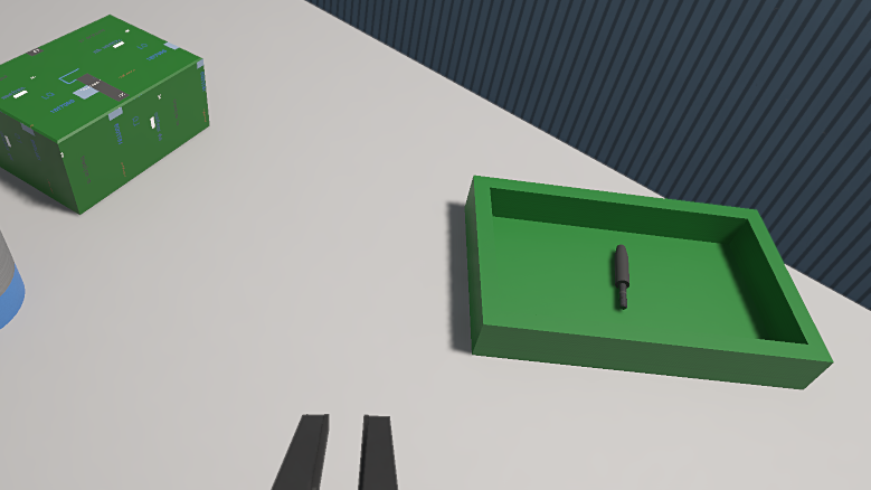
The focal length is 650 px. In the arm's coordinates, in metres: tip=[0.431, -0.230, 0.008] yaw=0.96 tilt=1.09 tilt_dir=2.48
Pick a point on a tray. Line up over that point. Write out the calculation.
Tray: pixel (666, 288)
Going straight down, the gripper lands: below the picture
Gap right in the picture ~ 0.150 m
Gap up in the picture ~ 0.116 m
Picture right, in the arm's axes = (cos(yaw), sin(yaw)) = (cos(0.96), sin(0.96)) = (0.574, 0.819)
Picture up, in the arm's axes = (-sin(yaw), cos(yaw)) = (-0.819, 0.574)
Move = gap right * picture right + gap up * picture up = 0.150 * (0.574, 0.819) + 0.116 * (-0.819, 0.574) = (-0.009, 0.189) m
New position = tip + move = (0.431, -0.230) + (-0.009, 0.189) = (0.422, -0.041) m
Length of the move = sqrt((-0.009)**2 + 0.189**2) = 0.189 m
Lined up to begin with (within 0.02 m)? 0.189 >= 0.02, so no
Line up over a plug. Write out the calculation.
Plug: pixel (622, 274)
Going straight down, the gripper lands: below the picture
Gap right in the picture ~ 0.126 m
Gap up in the picture ~ 0.116 m
Picture right, in the arm's axes = (cos(yaw), sin(yaw)) = (cos(0.96), sin(0.96)) = (0.574, 0.819)
Picture up, in the arm's axes = (-sin(yaw), cos(yaw)) = (-0.819, 0.574)
Move = gap right * picture right + gap up * picture up = 0.126 * (0.574, 0.819) + 0.116 * (-0.819, 0.574) = (-0.023, 0.170) m
New position = tip + move = (0.431, -0.230) + (-0.023, 0.170) = (0.408, -0.060) m
Length of the move = sqrt((-0.023)**2 + 0.170**2) = 0.172 m
Lined up to begin with (within 0.02 m)? 0.172 >= 0.02, so no
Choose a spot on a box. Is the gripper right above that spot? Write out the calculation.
Box: pixel (87, 110)
Going straight down, the gripper lands: below the picture
Gap right in the picture ~ -0.123 m
Gap up in the picture ~ 0.153 m
Picture right, in the arm's axes = (cos(yaw), sin(yaw)) = (cos(0.96), sin(0.96)) = (0.574, 0.819)
Picture up, in the arm's axes = (-sin(yaw), cos(yaw)) = (-0.819, 0.574)
Move = gap right * picture right + gap up * picture up = -0.123 * (0.574, 0.819) + 0.153 * (-0.819, 0.574) = (-0.196, -0.013) m
New position = tip + move = (0.431, -0.230) + (-0.196, -0.013) = (0.235, -0.243) m
Length of the move = sqrt((-0.196)**2 + (-0.013)**2) = 0.196 m
Lined up (within 0.02 m)? 0.196 >= 0.02, so no
